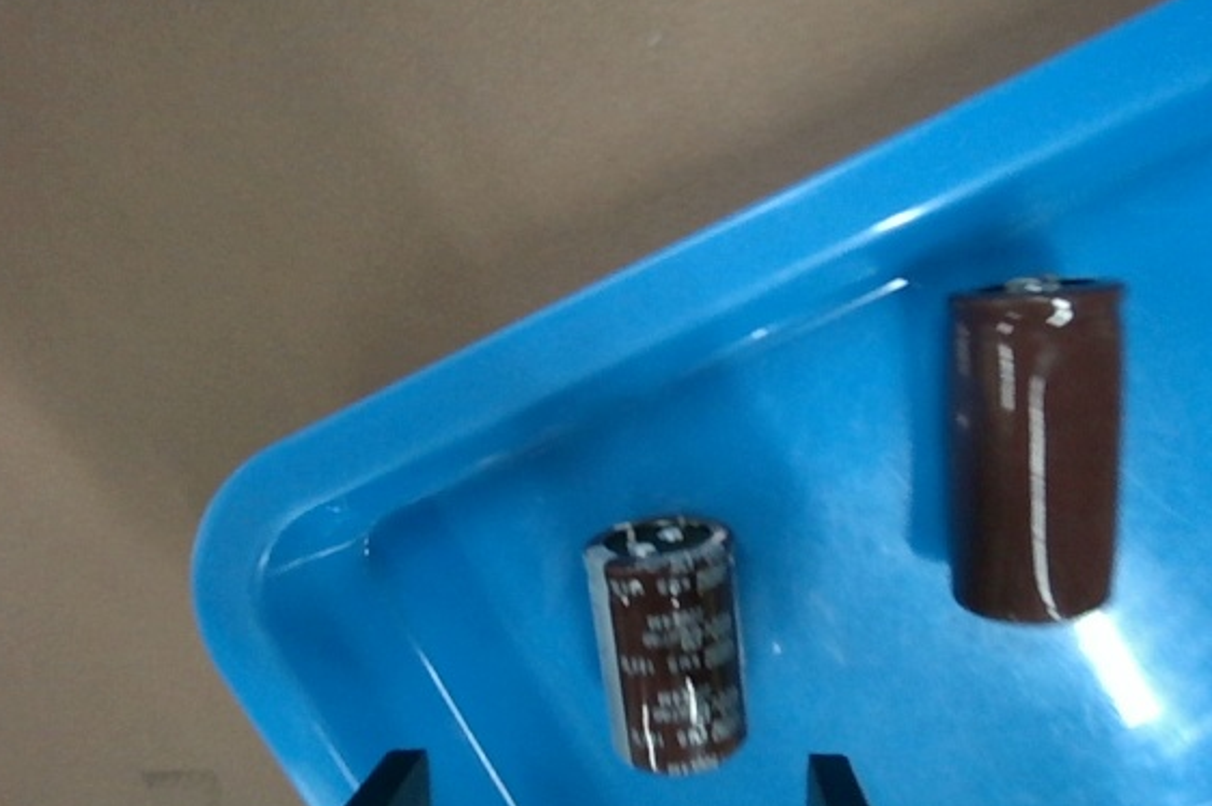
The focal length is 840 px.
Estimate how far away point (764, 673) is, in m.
0.190
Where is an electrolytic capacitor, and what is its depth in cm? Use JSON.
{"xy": [658, 570], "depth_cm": 15.2}
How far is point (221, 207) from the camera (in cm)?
17.0
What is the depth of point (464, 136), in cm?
16.3
